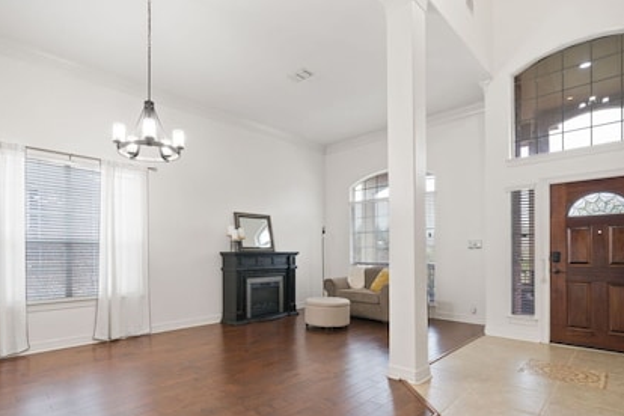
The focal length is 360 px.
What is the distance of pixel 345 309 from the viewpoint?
5134mm

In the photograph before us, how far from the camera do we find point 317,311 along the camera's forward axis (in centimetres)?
503

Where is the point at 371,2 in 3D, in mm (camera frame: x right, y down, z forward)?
(515, -1885, 3680)

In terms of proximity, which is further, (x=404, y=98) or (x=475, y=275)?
(x=475, y=275)

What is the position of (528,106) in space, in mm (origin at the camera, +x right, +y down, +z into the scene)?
(2697, -1238, 5092)

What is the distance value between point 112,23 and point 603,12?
5.28 meters

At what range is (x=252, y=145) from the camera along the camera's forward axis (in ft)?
21.3

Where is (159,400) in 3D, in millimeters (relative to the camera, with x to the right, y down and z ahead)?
(-1187, 1489, 2494)

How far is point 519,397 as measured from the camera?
282 centimetres

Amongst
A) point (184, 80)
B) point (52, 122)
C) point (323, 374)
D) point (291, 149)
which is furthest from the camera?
point (291, 149)

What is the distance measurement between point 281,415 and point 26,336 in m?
3.12

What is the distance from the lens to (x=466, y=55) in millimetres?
4713

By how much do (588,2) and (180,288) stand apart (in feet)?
20.1

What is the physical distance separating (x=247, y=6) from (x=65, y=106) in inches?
97.5

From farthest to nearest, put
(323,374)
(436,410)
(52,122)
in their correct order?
(52,122), (323,374), (436,410)

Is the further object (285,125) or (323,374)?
(285,125)

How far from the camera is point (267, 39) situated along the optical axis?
4.16 metres

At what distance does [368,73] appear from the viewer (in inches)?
200

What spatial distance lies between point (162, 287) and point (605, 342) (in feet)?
17.8

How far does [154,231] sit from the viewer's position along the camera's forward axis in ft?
15.9

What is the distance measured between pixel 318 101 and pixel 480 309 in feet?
13.5

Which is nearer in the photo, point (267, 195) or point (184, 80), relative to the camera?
point (184, 80)

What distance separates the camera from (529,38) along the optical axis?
16.5ft
